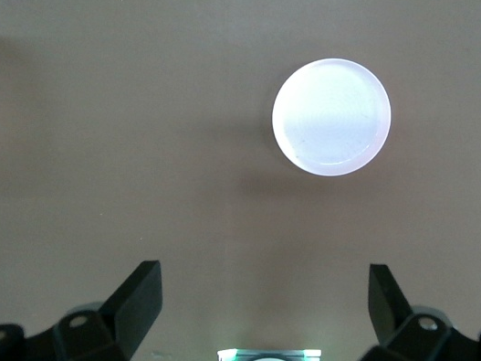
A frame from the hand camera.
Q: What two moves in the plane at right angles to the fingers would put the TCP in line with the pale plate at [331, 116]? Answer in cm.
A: Right by 7.8 centimeters and up by 5.5 centimeters.
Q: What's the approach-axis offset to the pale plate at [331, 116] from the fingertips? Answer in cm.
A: 40.7 centimeters.
